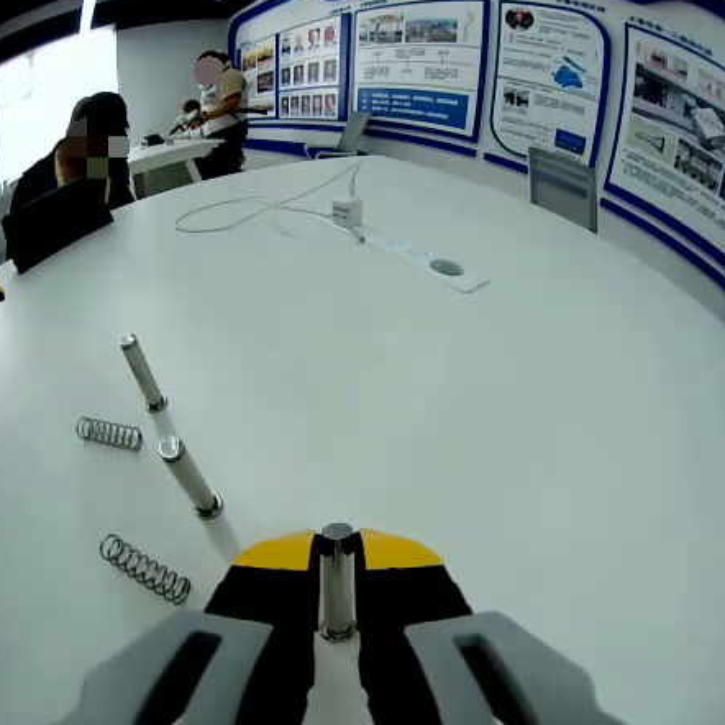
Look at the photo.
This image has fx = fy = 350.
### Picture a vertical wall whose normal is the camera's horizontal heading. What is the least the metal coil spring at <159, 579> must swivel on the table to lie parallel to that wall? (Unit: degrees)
approx. 14°

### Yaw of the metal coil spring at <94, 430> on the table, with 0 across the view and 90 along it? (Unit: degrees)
approx. 2°

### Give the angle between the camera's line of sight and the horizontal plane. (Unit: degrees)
approx. 42°

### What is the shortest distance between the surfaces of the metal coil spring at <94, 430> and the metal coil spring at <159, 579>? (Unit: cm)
approx. 6 cm

